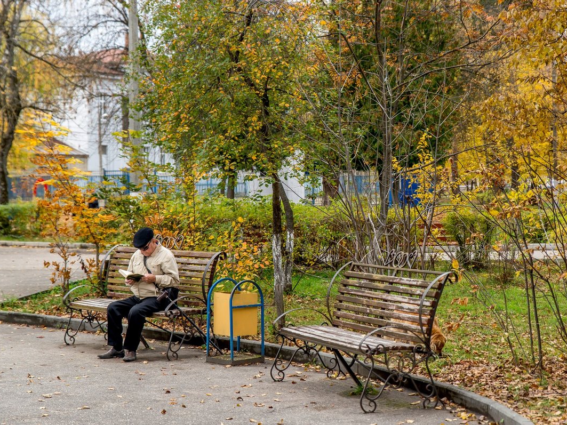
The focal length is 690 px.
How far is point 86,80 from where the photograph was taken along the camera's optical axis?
82.8 ft

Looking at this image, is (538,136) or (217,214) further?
(217,214)

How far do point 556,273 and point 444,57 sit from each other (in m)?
4.20

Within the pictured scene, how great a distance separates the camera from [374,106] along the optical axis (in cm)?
1379

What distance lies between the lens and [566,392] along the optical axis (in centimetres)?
567

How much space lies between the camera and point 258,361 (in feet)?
24.4

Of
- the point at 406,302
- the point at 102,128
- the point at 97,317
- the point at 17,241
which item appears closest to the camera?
the point at 406,302

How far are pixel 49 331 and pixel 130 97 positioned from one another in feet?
20.6

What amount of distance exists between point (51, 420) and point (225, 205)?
22.9 ft

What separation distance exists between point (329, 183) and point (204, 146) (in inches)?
78.6

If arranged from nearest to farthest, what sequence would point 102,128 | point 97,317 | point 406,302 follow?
point 406,302 < point 97,317 < point 102,128

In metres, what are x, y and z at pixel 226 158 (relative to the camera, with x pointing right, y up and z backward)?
(-0.86, 0.82, -10.45)

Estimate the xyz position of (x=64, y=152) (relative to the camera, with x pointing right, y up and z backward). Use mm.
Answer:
(-3316, 906, -10478)

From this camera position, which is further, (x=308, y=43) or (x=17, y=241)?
(x=17, y=241)

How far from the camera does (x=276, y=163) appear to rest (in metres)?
9.77

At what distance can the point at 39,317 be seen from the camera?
994 cm

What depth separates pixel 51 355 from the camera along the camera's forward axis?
777 cm

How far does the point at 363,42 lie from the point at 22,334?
19.8ft

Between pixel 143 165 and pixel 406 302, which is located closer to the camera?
pixel 406 302

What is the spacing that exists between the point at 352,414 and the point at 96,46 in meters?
21.7

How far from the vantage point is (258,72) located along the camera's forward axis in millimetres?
9519

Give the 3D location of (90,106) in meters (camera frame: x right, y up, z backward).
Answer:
(-7.95, 4.35, -28.48)

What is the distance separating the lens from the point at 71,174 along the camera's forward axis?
10.3 m
